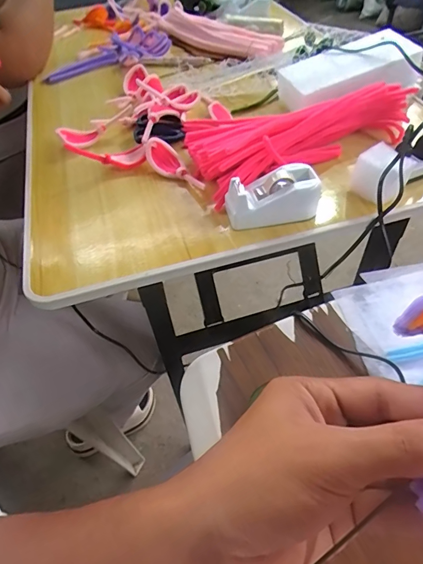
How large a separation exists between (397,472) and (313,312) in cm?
24.3

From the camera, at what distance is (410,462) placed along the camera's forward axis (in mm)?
156

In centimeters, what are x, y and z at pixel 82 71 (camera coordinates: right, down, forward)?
(-24.1, -39.4, 73.3)

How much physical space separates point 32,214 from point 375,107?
0.46 m

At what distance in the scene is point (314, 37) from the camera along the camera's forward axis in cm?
71.4

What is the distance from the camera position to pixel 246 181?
0.47m

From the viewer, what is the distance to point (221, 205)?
46.6cm

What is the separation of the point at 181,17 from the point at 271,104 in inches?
13.42

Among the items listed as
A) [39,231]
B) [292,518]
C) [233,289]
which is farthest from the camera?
[233,289]

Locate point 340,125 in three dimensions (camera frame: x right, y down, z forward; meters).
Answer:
(0.169, -0.205, 0.513)

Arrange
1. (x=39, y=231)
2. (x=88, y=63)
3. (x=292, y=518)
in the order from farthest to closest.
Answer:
(x=88, y=63) > (x=39, y=231) > (x=292, y=518)

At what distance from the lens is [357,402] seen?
0.19m

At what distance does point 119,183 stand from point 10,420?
1.240ft

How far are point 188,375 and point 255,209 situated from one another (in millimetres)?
190

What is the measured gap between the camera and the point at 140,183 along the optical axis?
1.680 feet

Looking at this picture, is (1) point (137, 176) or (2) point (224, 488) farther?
(1) point (137, 176)

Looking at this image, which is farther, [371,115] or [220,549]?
[371,115]

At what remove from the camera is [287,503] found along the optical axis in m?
0.15

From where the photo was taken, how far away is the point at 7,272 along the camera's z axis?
65.0cm

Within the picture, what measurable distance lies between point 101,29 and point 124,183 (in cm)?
60.1

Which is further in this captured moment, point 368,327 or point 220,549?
point 368,327

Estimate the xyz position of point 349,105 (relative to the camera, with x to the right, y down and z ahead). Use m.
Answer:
(0.177, -0.227, 0.504)

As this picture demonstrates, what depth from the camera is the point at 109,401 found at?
80.8 cm
